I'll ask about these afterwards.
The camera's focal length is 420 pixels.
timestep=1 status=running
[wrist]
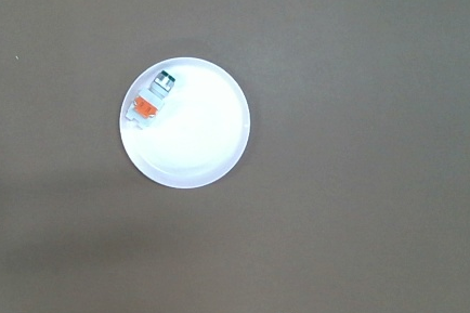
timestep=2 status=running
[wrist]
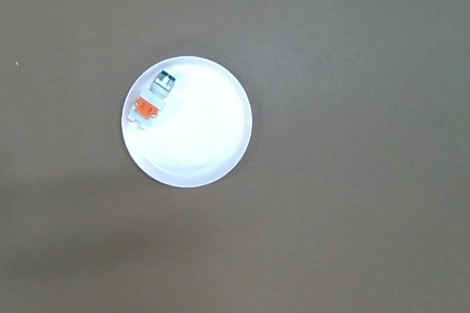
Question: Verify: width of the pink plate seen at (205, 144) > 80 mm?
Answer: Yes.

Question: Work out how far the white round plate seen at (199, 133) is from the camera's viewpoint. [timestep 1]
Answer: Looks like 606 mm.

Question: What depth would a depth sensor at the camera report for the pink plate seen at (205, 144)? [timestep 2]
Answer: That's 608 mm.

